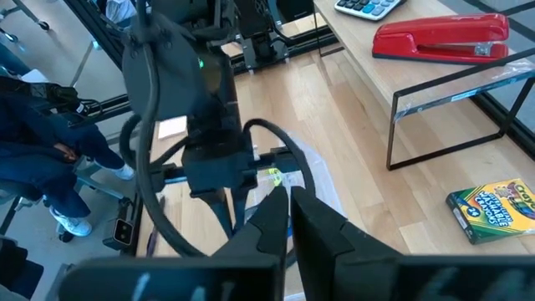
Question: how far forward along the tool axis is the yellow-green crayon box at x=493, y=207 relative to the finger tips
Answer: 23.4 centimetres

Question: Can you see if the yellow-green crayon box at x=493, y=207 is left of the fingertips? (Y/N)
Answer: N

